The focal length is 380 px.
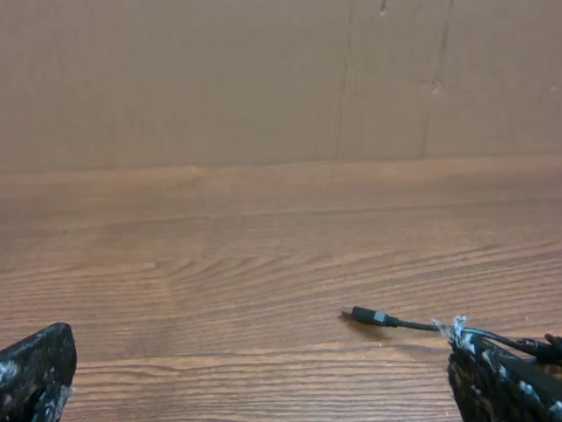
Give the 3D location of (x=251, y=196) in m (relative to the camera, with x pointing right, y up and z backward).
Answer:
(-0.041, 0.020, -0.523)

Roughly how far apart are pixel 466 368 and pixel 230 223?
38.8 cm

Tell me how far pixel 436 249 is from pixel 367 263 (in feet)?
0.275

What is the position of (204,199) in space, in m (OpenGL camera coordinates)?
(-0.104, 0.015, -0.513)

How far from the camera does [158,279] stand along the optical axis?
1.215 feet

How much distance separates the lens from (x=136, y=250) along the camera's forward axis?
1.354 feet

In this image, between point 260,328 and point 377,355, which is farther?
point 260,328

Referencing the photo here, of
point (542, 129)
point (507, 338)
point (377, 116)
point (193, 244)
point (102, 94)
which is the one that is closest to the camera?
point (507, 338)

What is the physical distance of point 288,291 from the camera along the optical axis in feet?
1.177

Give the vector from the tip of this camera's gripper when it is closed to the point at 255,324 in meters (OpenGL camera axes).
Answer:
(-0.018, -0.062, -0.228)

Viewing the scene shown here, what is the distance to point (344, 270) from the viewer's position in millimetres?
386

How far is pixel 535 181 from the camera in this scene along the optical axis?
567 mm

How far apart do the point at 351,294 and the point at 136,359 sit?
0.193 m

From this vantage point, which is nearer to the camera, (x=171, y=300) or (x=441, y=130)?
(x=171, y=300)

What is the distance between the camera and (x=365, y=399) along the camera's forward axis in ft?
0.869

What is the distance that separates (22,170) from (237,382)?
53.0 cm

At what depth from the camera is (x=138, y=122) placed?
57.5 cm

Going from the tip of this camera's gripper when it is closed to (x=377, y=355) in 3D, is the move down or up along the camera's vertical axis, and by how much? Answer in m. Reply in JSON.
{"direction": "down", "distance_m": 0.078}

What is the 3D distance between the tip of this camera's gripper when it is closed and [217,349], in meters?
0.223

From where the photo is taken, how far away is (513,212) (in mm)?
489

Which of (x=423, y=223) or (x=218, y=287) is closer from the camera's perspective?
(x=218, y=287)

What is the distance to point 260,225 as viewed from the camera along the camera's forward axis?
457 millimetres

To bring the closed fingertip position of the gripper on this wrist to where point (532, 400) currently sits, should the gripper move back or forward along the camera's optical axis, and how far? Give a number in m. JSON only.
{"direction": "back", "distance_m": 0.026}

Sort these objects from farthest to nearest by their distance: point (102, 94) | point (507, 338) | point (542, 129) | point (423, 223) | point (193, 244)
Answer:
point (542, 129)
point (102, 94)
point (423, 223)
point (193, 244)
point (507, 338)

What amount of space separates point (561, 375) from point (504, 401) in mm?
248

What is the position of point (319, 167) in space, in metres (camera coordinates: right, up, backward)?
(0.060, 0.070, -0.607)

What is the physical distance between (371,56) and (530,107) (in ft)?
0.941
